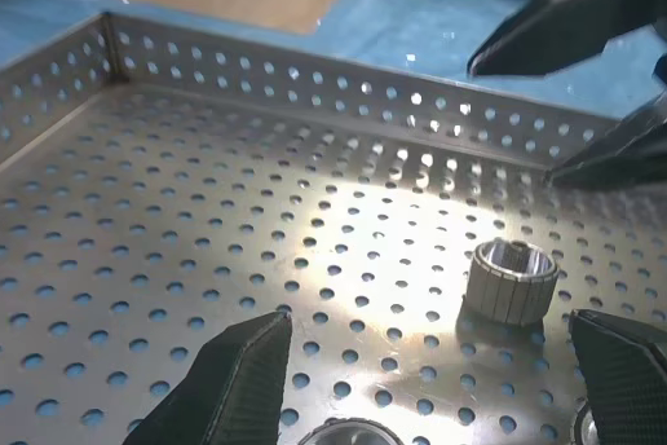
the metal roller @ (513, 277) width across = 34 mm
